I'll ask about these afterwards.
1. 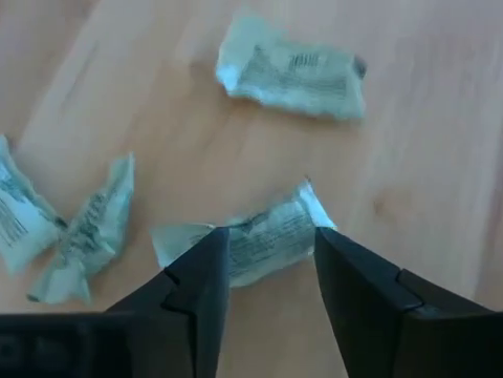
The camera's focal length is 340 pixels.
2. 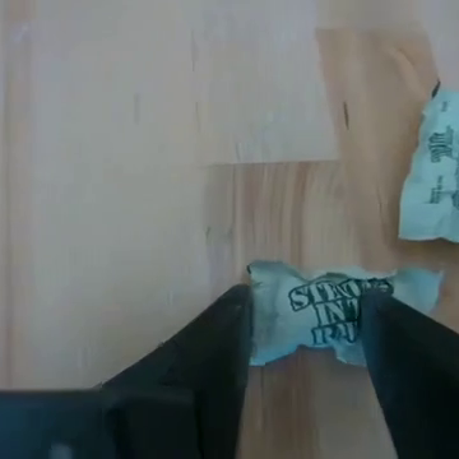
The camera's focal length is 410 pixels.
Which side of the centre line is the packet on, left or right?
right

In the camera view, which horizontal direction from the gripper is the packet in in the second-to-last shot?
left

